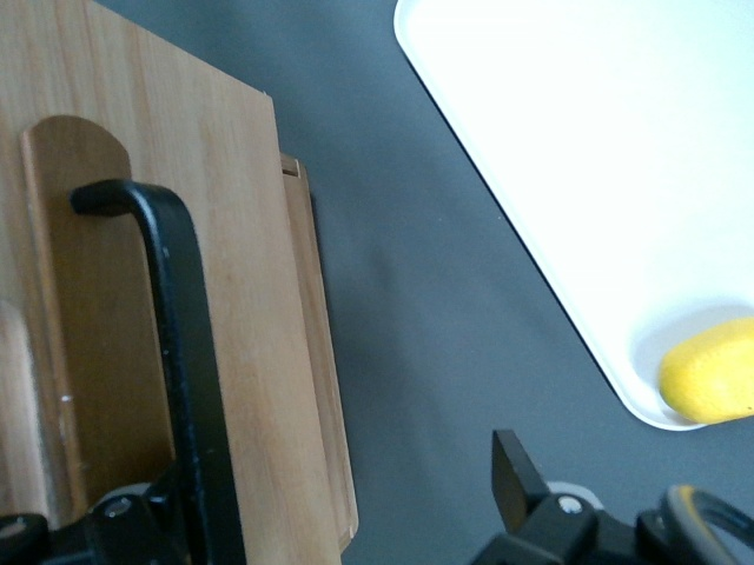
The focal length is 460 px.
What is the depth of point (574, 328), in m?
0.335
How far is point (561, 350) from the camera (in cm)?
33.9
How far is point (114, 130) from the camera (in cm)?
15.7
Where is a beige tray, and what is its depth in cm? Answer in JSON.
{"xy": [555, 177], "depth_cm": 33.0}
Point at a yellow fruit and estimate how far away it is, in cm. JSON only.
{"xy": [707, 371], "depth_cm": 26.5}
